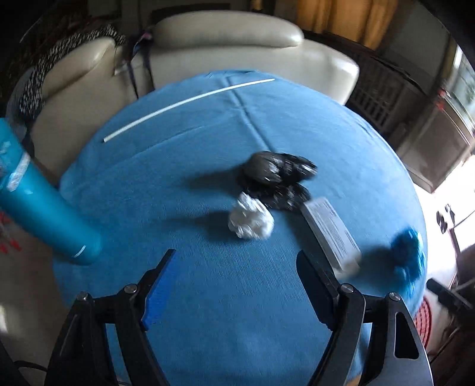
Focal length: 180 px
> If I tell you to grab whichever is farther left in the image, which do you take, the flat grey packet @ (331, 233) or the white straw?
the white straw
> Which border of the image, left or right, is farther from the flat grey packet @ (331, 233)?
left
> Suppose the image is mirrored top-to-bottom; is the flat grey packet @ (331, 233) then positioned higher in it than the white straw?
yes
